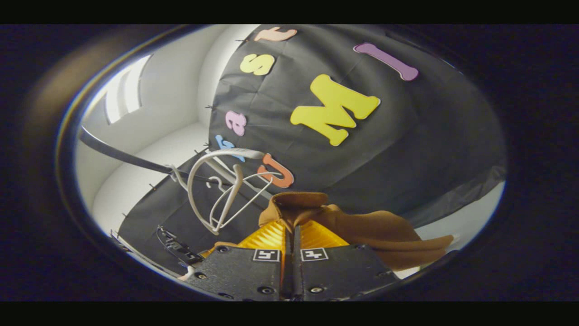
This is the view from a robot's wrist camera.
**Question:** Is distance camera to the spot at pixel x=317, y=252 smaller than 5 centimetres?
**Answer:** No.

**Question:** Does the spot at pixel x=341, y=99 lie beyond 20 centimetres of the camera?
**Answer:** Yes.

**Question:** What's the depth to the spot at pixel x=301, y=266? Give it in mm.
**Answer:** 58 millimetres.

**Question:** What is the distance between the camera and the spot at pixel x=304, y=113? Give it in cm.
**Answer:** 57.6 centimetres.

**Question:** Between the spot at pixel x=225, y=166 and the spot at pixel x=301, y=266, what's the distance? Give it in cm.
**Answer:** 149.0 centimetres.

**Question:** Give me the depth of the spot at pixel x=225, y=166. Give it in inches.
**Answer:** 53.8 inches.

